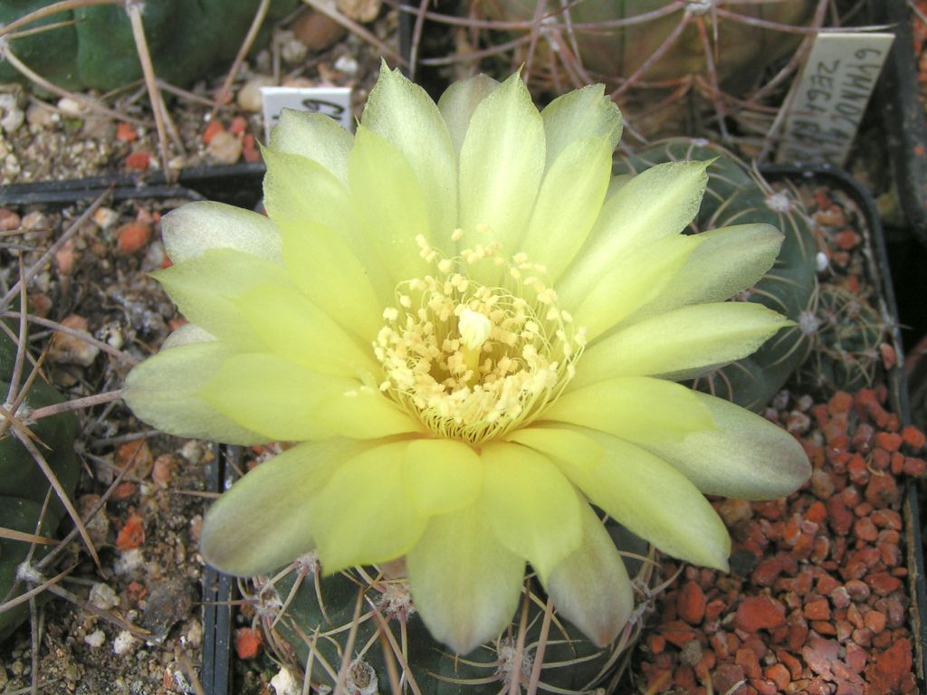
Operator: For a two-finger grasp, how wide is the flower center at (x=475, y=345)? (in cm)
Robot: 2.0
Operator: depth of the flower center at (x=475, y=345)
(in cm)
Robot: 13.7
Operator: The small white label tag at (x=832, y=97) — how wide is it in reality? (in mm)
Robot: 10
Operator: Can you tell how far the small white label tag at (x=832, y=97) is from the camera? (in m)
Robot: 0.196
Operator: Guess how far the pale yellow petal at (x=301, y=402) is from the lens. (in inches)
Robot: 4.8
